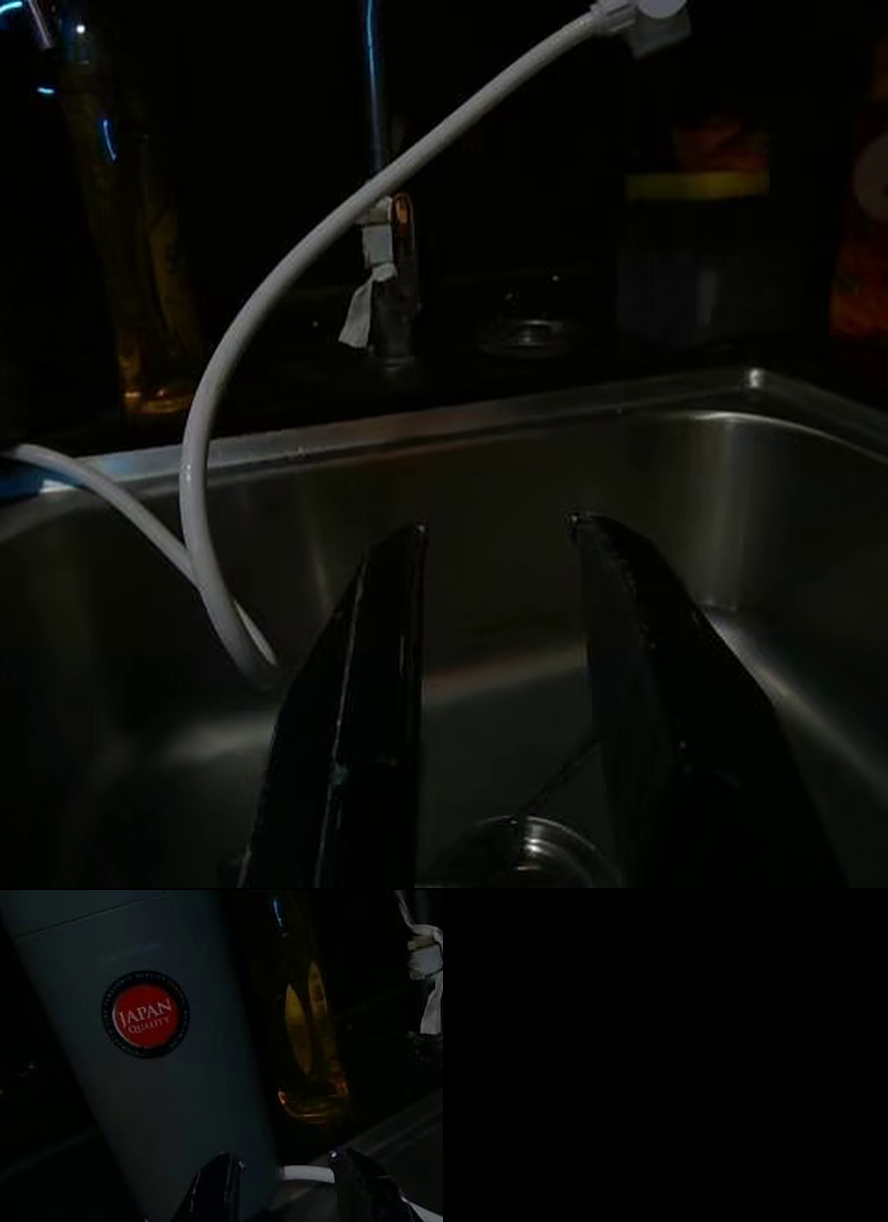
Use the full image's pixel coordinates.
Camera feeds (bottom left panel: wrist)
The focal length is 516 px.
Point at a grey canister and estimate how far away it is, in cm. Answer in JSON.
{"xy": [139, 1025], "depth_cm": 26.8}
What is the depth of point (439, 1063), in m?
0.486
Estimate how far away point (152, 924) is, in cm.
25.6
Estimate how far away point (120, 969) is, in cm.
25.7
